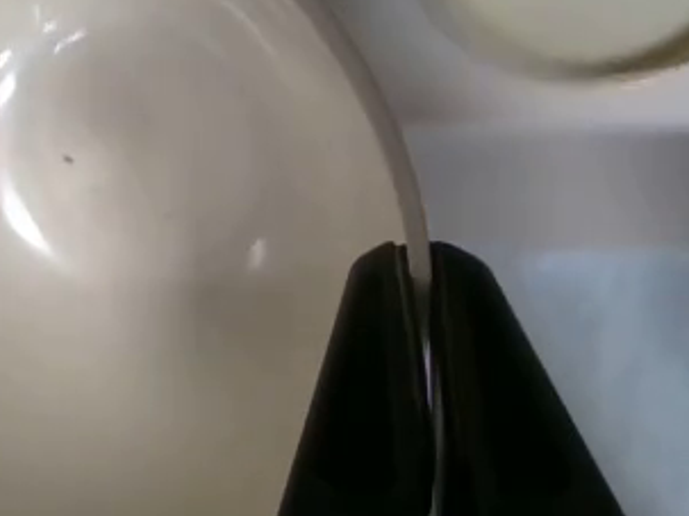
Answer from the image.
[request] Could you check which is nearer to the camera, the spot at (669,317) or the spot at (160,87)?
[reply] spot at (160,87)
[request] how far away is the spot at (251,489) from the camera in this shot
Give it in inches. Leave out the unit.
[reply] 6
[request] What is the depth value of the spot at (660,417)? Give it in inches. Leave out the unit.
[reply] 25
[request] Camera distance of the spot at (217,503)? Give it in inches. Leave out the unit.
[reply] 6
